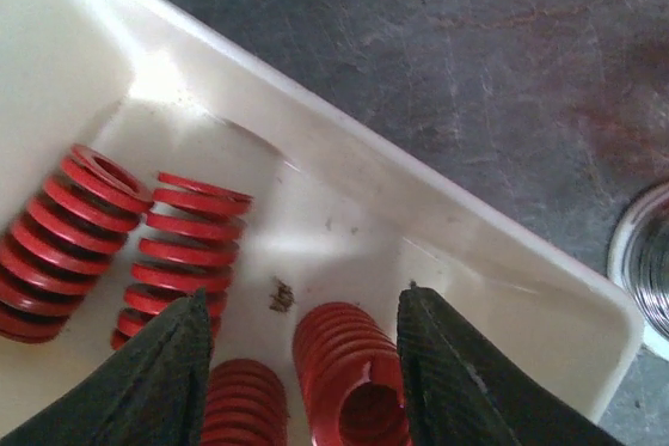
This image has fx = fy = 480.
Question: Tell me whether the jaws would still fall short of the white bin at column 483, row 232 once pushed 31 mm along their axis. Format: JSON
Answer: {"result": false}

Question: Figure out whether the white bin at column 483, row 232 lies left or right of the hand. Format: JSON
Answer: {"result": "right"}

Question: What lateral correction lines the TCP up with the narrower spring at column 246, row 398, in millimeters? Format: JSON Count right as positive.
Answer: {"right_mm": -11}

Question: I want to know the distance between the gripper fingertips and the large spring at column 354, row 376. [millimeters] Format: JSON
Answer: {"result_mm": 25}

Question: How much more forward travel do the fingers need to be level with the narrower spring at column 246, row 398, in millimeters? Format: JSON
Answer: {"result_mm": 21}

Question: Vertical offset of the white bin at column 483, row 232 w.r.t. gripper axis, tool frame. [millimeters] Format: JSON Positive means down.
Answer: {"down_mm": -14}

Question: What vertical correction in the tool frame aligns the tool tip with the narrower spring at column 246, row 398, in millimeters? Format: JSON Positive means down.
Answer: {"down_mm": 49}

